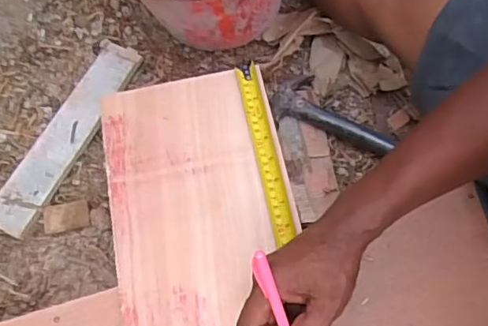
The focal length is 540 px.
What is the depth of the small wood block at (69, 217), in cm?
69.3
